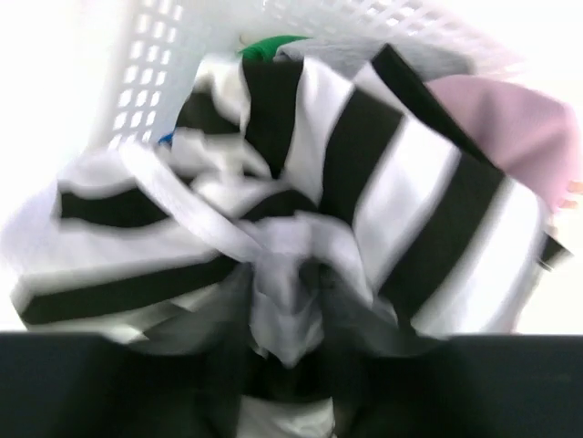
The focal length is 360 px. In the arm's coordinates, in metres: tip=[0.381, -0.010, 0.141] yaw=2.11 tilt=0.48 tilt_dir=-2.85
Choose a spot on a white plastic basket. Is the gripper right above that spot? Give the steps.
White plastic basket: at (158, 43)
Where the gripper would land: (288, 268)
Offset right in the picture ≈ -0.060 m
Offset up in the picture ≈ 0.091 m
Picture right, in the arm's axes = (cos(yaw), sin(yaw)) = (cos(2.11), sin(2.11)) = (-0.513, 0.858)
Picture up, in the arm's axes = (-sin(yaw), cos(yaw)) = (-0.858, -0.513)
Move = offset right * picture right + offset up * picture up = -0.060 * (-0.513, 0.858) + 0.091 * (-0.858, -0.513) = (-0.047, -0.098) m
New position = tip + move = (0.381, -0.010) + (-0.047, -0.098) = (0.334, -0.108) m
Distance to move = sqrt((-0.047)^2 + (-0.098)^2) = 0.109 m
Lined up (within 0.02 m)? 0.109 >= 0.02, so no
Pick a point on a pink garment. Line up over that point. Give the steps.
Pink garment: at (526, 131)
Where the gripper would land: (288, 268)
Offset right in the picture ≈ 0.091 m
Offset up in the picture ≈ 0.057 m
Picture right, in the arm's axes = (cos(yaw), sin(yaw)) = (cos(2.11), sin(2.11)) = (-0.513, 0.858)
Picture up, in the arm's axes = (-sin(yaw), cos(yaw)) = (-0.858, -0.513)
Move = offset right * picture right + offset up * picture up = 0.091 * (-0.513, 0.858) + 0.057 * (-0.858, -0.513) = (-0.096, 0.049) m
New position = tip + move = (0.381, -0.010) + (-0.096, 0.049) = (0.285, 0.039) m
Distance to move = sqrt((-0.096)^2 + 0.049^2) = 0.108 m
Already lined up (within 0.02 m)? 0.108 >= 0.02, so no
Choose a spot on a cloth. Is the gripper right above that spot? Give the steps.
Cloth: at (116, 234)
Where the gripper would land: (288, 268)
Offset right in the picture ≈ -0.067 m
Offset up in the picture ≈ 0.018 m
Picture right, in the arm's axes = (cos(yaw), sin(yaw)) = (cos(2.11), sin(2.11)) = (-0.513, 0.858)
Picture up, in the arm's axes = (-sin(yaw), cos(yaw)) = (-0.858, -0.513)
Move = offset right * picture right + offset up * picture up = -0.067 * (-0.513, 0.858) + 0.018 * (-0.858, -0.513) = (0.019, -0.067) m
New position = tip + move = (0.381, -0.010) + (0.019, -0.067) = (0.400, -0.077) m
Distance to move = sqrt(0.019^2 + (-0.067)^2) = 0.070 m
Lined up (within 0.02 m)? 0.070 >= 0.02, so no
